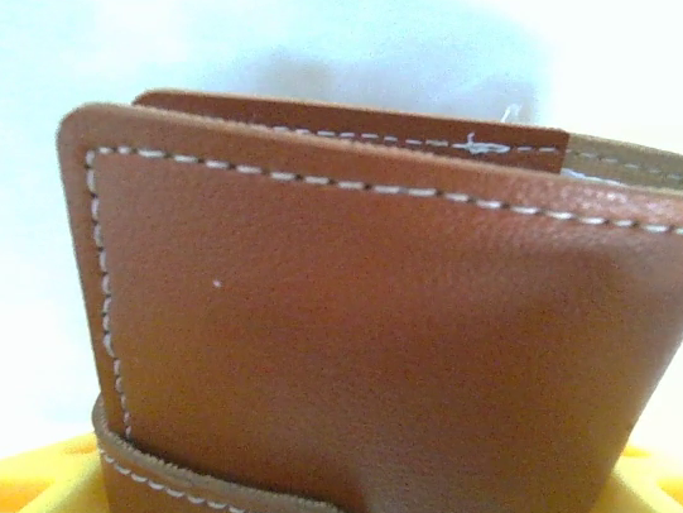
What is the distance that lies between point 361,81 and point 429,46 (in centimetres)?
1.1

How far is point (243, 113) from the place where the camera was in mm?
64

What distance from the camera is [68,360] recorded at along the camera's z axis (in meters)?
0.094

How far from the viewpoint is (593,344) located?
0.159ft

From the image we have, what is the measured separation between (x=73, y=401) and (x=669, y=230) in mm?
104

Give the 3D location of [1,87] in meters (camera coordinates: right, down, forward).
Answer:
(-0.050, -0.025, 0.073)

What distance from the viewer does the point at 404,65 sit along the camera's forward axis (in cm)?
7.5

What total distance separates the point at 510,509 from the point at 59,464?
64mm

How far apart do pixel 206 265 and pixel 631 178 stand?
0.181 ft

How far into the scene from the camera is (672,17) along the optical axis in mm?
73

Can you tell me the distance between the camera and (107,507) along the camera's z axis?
0.071m

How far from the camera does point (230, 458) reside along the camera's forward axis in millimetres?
61

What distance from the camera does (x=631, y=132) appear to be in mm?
80

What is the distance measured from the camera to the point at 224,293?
5.1cm

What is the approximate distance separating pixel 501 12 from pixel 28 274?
88mm

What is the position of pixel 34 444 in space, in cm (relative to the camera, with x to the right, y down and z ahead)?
(-6.4, 3.9, 10.3)

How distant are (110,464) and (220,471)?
0.015m

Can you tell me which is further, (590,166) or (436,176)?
(590,166)

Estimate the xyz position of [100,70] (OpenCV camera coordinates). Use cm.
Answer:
(-3.5, -2.7, 7.3)

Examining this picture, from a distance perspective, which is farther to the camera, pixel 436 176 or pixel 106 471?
pixel 106 471
